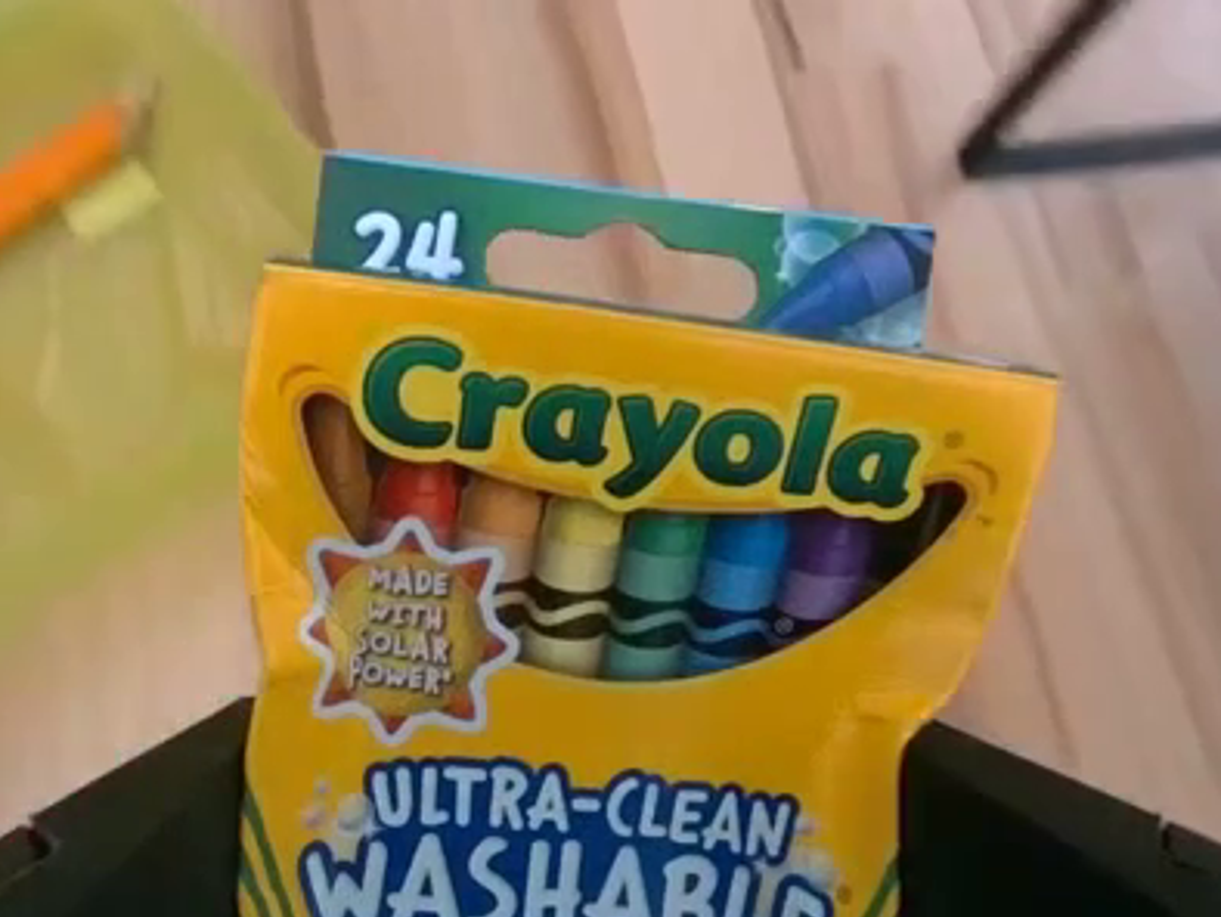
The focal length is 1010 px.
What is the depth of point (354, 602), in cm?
8.6
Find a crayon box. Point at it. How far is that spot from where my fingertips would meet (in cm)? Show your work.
Where the fingertips would meet: at (576, 733), depth ≈ 10.9 cm
Crayon box: at (596, 683), depth ≈ 8.5 cm
Forward = object depth - fingertip depth = 8.5 - 10.9 = -2.4 cm
Right of the fingertips ≈ -0.1 cm
Down from the fingertips ≈ -0.8 cm
Straight-line distance = sqrt(forward^2 + right^2 + down^2) = sqrt((-2.4)^2 + (-0.1)^2 + (-0.8)^2) = 2.5 cm
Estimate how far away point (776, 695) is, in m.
0.09
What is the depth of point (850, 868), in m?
0.09
